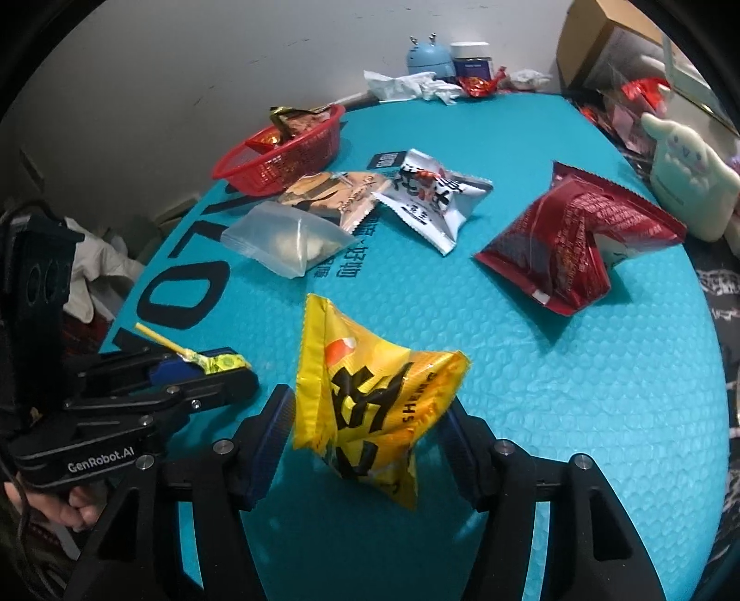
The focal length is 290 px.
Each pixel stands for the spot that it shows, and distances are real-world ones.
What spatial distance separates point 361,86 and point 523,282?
22.15 inches

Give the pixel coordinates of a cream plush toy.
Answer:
(689,175)

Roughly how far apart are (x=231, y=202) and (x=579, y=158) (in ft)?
1.372

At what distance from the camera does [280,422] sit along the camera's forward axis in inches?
3.73

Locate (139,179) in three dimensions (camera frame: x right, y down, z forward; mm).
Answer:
(-865, -525, 748)

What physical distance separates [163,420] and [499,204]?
0.240 m

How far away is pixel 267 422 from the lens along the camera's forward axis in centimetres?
8.8

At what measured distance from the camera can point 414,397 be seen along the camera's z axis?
87mm

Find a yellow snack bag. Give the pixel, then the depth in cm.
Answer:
(370, 397), 8.9 cm

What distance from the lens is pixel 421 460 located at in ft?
0.365

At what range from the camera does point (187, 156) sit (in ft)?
2.159

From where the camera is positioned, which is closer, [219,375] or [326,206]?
[219,375]

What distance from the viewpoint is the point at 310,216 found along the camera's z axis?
0.583ft

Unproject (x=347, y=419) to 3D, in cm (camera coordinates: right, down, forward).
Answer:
(-0.6, 3.4, 9.0)

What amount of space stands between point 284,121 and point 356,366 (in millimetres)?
257

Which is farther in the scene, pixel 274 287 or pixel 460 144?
pixel 460 144

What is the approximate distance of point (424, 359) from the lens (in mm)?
90

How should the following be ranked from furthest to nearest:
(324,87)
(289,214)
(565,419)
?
(324,87) > (289,214) > (565,419)

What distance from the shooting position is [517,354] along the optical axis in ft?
0.403
